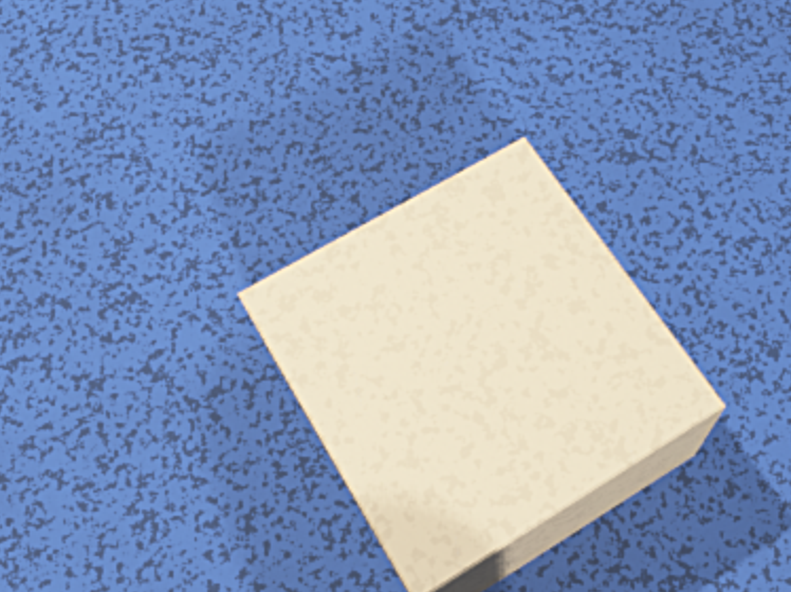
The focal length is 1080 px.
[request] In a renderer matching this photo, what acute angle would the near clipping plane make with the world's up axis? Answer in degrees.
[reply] 66
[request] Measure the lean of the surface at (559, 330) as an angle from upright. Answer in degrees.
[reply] 90
